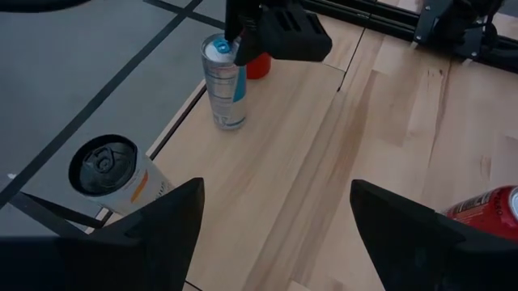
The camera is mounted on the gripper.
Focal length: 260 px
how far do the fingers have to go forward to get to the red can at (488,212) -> 155 mm
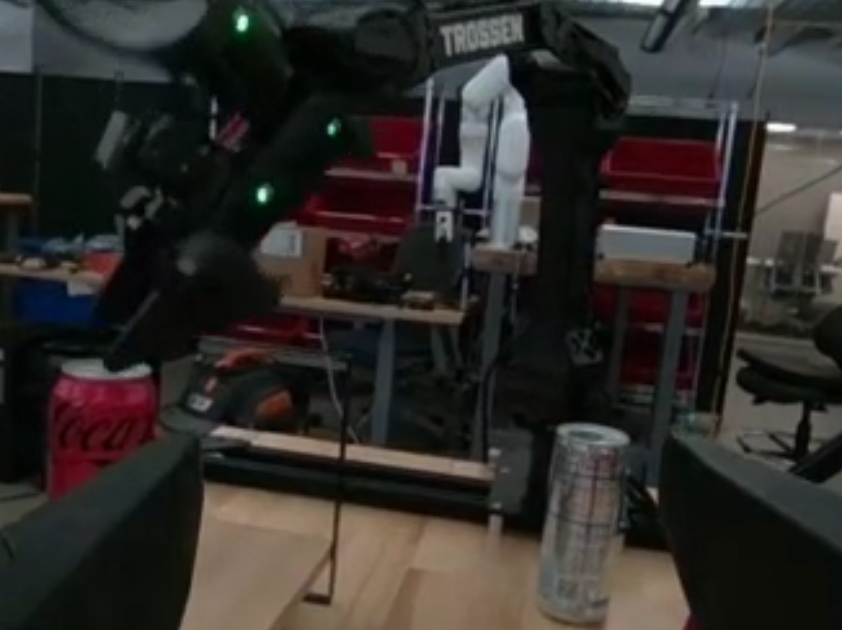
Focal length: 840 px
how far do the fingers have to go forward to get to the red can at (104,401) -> 378 mm
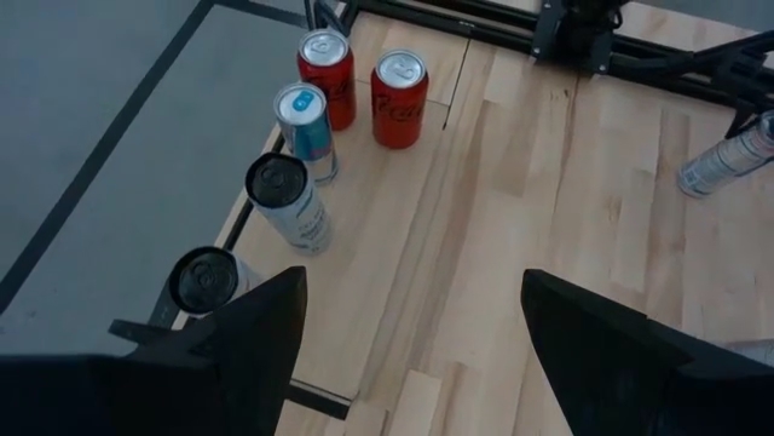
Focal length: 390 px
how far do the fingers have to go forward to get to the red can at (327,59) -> 370 mm
